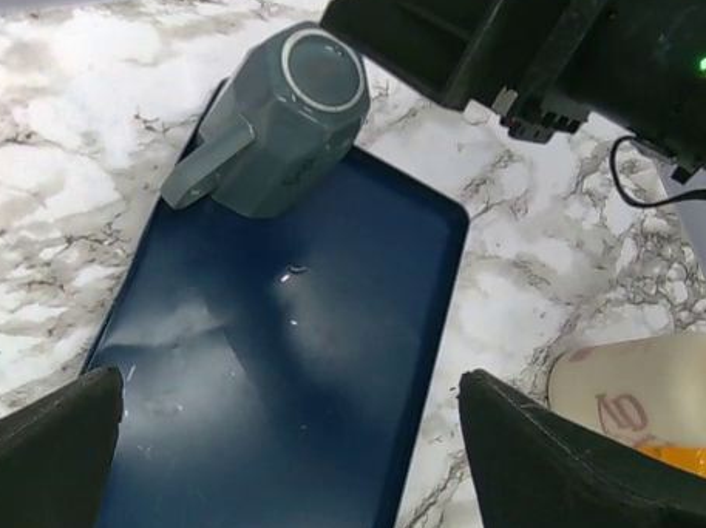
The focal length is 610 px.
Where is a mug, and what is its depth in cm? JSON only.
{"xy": [285, 118], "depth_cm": 30.8}
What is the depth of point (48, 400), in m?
0.120
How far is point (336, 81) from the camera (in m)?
0.314
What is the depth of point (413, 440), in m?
0.417
